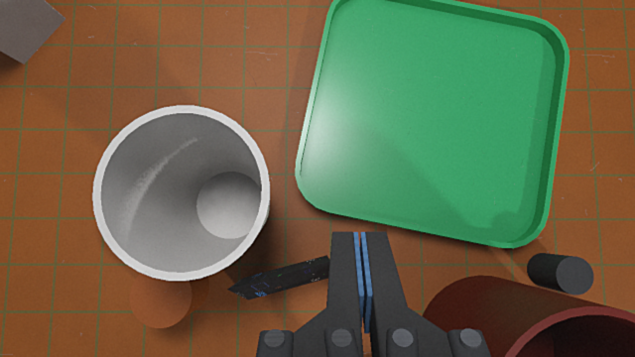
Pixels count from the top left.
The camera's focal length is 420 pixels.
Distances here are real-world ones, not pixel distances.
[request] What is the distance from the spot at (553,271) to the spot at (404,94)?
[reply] 13.4 cm
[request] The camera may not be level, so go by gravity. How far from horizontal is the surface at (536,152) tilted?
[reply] 0°
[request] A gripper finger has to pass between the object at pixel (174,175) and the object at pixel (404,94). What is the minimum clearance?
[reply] 1.8 cm
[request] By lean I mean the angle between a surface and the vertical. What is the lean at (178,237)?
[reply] 6°
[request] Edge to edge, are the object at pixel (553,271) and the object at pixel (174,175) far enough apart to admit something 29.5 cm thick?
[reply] no
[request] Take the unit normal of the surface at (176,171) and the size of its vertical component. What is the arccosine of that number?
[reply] 84°
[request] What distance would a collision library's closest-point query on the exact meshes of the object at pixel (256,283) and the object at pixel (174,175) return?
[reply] 1.6 cm
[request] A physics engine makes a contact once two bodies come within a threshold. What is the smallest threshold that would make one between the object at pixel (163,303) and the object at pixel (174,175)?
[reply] 1.3 cm
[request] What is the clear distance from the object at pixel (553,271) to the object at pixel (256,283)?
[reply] 12.0 cm
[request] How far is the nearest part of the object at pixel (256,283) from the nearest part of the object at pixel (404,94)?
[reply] 2.5 cm
